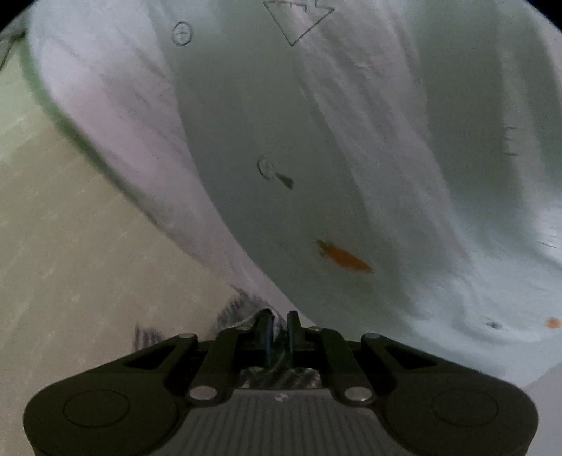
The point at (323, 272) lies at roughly 38 centimeters from the camera.
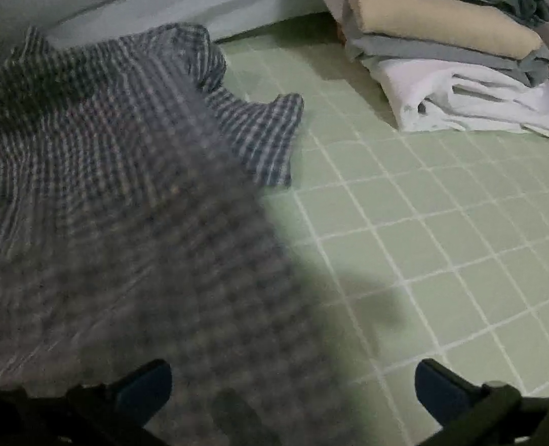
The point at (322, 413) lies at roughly 15 centimeters from the camera.
